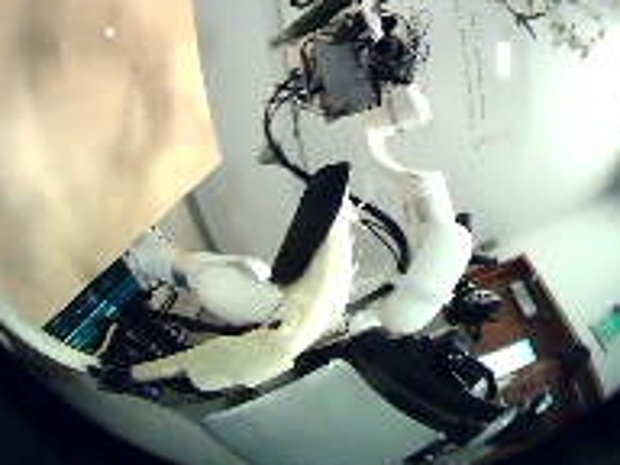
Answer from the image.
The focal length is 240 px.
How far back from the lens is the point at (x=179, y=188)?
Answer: about 65.9 centimetres
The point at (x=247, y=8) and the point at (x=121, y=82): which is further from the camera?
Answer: the point at (x=247, y=8)
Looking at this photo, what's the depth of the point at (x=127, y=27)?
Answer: about 33.9 centimetres
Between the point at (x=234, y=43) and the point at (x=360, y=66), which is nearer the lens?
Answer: the point at (x=360, y=66)
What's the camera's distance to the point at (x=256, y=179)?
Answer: about 139.8 centimetres
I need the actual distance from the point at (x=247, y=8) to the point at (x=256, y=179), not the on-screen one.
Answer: about 91.0 centimetres
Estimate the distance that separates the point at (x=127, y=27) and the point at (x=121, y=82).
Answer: about 12.5 centimetres
